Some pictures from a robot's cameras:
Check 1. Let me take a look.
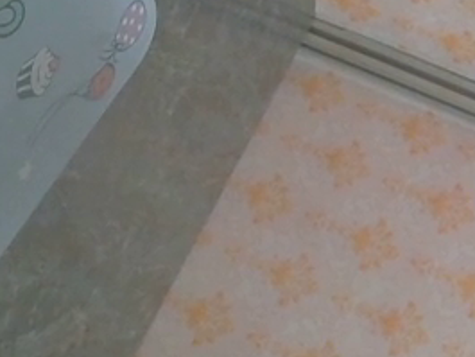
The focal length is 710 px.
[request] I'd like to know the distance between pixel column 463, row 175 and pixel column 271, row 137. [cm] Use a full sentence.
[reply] The estimated distance from pixel column 271, row 137 to pixel column 463, row 175 is 21.8 centimeters.
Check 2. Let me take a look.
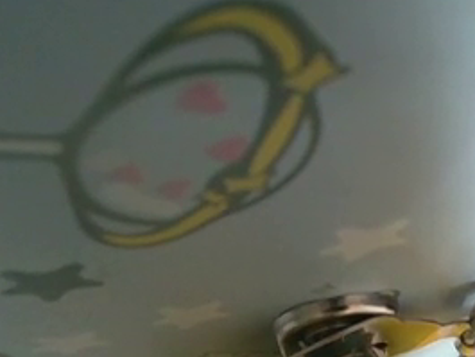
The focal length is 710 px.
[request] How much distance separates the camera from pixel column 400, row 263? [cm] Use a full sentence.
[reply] The z-distance from the camera to pixel column 400, row 263 is 6.7 centimeters.
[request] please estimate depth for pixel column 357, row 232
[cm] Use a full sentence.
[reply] Looking through the camera, pixel column 357, row 232 is about 6.1 centimeters away.
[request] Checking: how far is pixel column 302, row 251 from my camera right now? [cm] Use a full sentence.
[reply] The distance between the lens and pixel column 302, row 251 is 6.3 centimeters.
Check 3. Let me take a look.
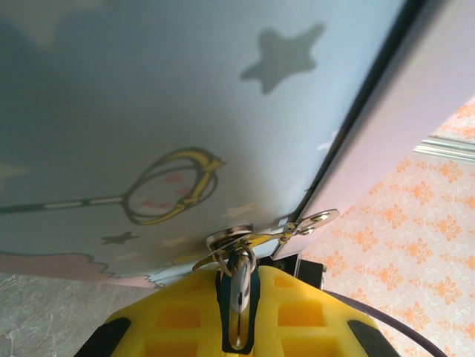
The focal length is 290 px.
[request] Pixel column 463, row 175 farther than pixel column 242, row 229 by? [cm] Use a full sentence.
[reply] The range offset of pixel column 463, row 175 beyond pixel column 242, row 229 is 64.0 centimeters.
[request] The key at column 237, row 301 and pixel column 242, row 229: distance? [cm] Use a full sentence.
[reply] Measured in 3D, the distance from the key at column 237, row 301 to pixel column 242, row 229 is 1.8 centimeters.
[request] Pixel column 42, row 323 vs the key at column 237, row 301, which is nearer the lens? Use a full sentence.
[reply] Of pixel column 42, row 323 and the key at column 237, row 301, the shallower in depth is the key at column 237, row 301.
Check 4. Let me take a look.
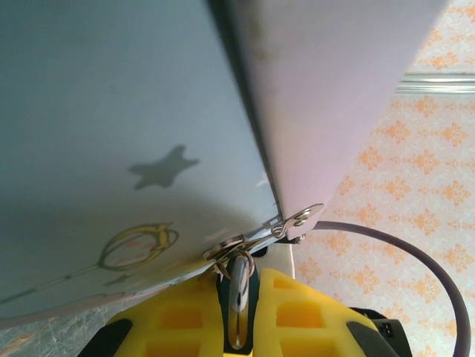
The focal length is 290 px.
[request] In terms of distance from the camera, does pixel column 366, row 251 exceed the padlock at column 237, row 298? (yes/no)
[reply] Yes.
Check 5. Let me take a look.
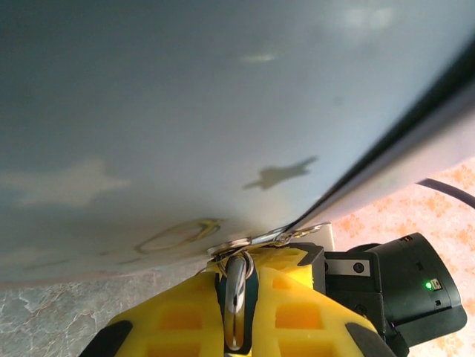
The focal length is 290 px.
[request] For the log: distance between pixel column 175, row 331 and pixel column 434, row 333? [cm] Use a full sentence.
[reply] In the real scene, pixel column 175, row 331 and pixel column 434, row 333 are separated by 22.3 centimeters, point to point.
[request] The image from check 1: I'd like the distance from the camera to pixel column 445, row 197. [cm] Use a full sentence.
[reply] In camera coordinates, pixel column 445, row 197 has a depth of 75.1 centimeters.
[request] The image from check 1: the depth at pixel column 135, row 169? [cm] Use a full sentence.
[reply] The z-distance from the camera to pixel column 135, row 169 is 48.4 centimeters.
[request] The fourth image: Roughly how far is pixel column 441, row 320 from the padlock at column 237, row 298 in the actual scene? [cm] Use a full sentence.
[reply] The real-world distance between pixel column 441, row 320 and the padlock at column 237, row 298 is approximately 74.3 centimeters.
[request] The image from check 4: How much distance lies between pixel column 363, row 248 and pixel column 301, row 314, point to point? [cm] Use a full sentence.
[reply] The distance from pixel column 363, row 248 to pixel column 301, row 314 is 67.0 centimeters.
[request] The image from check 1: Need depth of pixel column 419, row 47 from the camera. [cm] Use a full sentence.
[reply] The estimated depth of pixel column 419, row 47 from the camera is 76.1 centimeters.
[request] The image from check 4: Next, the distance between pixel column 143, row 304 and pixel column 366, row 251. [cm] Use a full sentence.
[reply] The real-world distance between pixel column 143, row 304 and pixel column 366, row 251 is approximately 69.0 centimeters.
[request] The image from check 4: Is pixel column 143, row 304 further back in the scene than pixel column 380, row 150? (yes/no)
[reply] No.
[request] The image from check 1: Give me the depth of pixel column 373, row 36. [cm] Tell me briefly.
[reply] The camera depth at pixel column 373, row 36 is 78.6 centimeters.
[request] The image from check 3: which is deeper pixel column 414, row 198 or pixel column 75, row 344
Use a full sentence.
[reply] Of pixel column 414, row 198 and pixel column 75, row 344, the more remote from the camera is pixel column 414, row 198.
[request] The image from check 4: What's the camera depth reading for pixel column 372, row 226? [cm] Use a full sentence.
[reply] The camera sees pixel column 372, row 226 at a depth of 67.5 centimeters.
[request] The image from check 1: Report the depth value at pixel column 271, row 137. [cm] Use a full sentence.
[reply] Relative to the camera, pixel column 271, row 137 sits at a depth of 79.6 centimeters.
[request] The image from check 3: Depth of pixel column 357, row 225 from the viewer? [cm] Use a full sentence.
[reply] Judging by eye, pixel column 357, row 225 is 70.1 centimeters from the camera.
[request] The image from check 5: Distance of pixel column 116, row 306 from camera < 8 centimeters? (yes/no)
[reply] No.
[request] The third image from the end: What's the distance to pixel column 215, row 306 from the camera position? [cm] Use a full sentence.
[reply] The distance between the lens and pixel column 215, row 306 is 6.9 centimeters.
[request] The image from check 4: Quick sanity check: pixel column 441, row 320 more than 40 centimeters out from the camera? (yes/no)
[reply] Yes.
